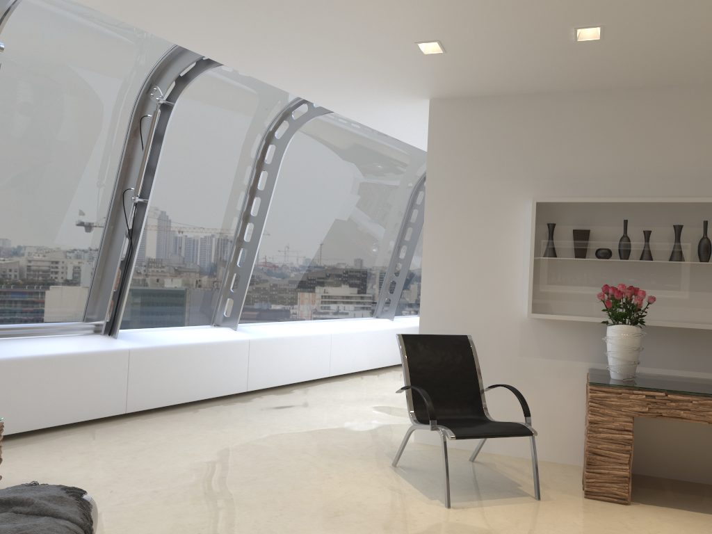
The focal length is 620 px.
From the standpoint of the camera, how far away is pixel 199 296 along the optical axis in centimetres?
671

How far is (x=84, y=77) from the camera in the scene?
4.92m

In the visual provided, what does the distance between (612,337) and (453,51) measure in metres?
2.19

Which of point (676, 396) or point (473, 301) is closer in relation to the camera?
point (676, 396)

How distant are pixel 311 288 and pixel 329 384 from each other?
132cm

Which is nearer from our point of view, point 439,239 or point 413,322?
point 439,239

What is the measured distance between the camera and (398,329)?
9.51 metres

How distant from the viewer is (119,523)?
10.7ft

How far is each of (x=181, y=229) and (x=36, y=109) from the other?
6.02 feet

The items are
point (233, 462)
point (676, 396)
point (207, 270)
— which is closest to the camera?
point (676, 396)

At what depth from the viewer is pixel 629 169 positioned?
4.67 meters

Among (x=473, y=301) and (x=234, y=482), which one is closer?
(x=234, y=482)

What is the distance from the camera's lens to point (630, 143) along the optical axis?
4.67m

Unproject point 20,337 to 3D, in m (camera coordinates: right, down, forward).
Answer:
(-2.77, 0.58, 5.09)

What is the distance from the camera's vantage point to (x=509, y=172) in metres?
4.98

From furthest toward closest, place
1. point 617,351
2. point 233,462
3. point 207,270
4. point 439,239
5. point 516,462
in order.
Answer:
point 207,270, point 439,239, point 516,462, point 233,462, point 617,351

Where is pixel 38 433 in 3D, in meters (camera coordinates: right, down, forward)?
(-2.52, 1.32, 4.90)

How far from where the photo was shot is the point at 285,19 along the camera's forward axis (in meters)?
3.75

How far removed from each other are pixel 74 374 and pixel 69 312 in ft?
2.29

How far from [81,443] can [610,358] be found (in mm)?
3922

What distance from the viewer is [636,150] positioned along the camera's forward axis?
15.3ft

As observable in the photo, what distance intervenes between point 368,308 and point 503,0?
6.69 m

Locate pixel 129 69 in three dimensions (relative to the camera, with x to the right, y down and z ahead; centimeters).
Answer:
(-188, -164, 512)
